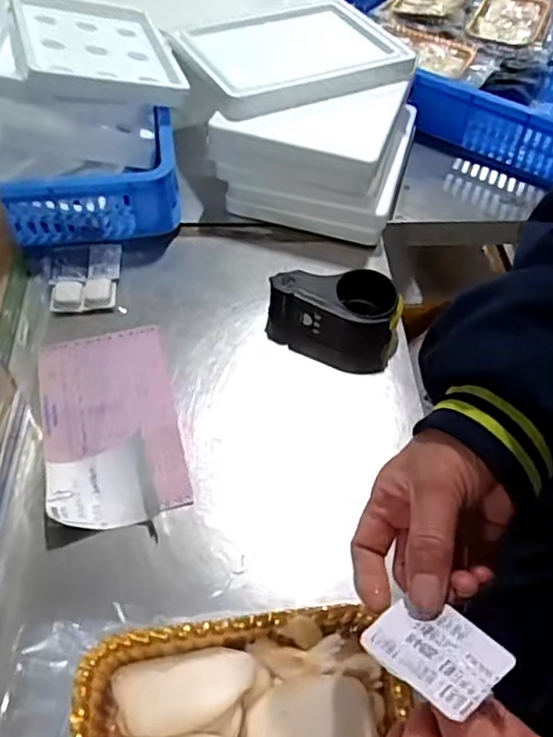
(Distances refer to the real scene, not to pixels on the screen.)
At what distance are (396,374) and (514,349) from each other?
0.437 meters

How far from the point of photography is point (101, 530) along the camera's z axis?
0.614m

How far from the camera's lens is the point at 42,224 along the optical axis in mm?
818

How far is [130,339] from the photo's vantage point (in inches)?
29.56

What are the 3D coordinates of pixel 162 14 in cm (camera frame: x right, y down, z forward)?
(-24.8, -78.1, 138.5)

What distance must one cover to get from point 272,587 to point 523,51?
0.928 meters

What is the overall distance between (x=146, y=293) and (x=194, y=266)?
0.257 ft

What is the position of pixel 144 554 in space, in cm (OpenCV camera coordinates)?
(-12.6, 18.1, 61.1)

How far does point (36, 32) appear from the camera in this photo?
850 millimetres

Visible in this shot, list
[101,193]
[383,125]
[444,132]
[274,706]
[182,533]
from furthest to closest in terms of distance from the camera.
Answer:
1. [444,132]
2. [383,125]
3. [101,193]
4. [182,533]
5. [274,706]

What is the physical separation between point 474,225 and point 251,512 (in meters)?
0.553

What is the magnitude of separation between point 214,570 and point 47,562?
155mm

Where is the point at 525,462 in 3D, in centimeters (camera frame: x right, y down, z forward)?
(12.4, 4.7, 29.7)

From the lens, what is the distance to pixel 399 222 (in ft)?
2.937

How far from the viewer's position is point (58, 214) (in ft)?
2.663

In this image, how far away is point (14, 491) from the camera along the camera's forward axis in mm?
639

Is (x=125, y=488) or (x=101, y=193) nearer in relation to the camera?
(x=125, y=488)

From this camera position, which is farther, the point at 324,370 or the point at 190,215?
the point at 190,215

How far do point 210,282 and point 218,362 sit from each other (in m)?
0.130

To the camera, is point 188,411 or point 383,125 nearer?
point 188,411

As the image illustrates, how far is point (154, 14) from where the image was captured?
1402mm

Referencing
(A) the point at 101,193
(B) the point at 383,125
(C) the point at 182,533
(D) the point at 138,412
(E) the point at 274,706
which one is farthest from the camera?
(B) the point at 383,125

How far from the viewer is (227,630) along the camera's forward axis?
14.89 inches
